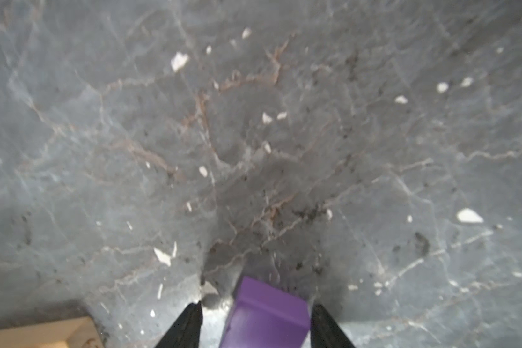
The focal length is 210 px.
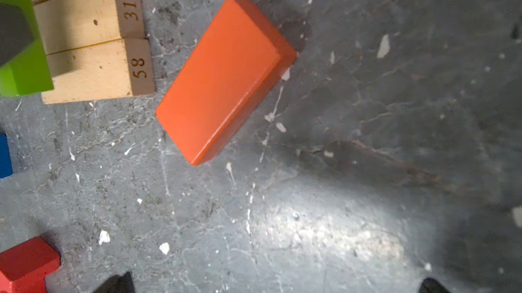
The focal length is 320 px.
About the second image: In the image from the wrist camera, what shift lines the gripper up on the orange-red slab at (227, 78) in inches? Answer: 0.6 inches left, then 1.8 inches up
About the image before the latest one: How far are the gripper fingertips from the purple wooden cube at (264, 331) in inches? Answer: 0.5 inches
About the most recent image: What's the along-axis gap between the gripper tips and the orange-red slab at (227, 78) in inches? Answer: 1.9 inches
